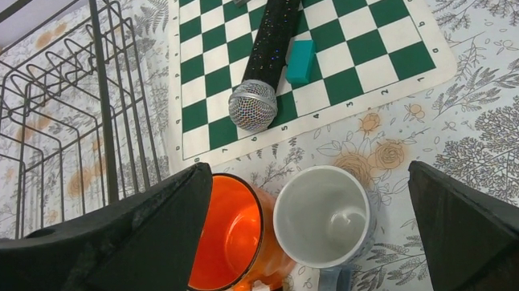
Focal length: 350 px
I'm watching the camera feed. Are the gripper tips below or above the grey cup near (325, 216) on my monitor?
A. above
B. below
A
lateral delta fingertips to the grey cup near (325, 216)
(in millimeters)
Right 14 mm
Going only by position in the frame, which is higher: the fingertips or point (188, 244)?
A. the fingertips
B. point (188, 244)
A
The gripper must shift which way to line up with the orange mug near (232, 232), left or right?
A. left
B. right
A
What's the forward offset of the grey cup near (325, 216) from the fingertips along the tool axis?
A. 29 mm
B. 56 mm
B
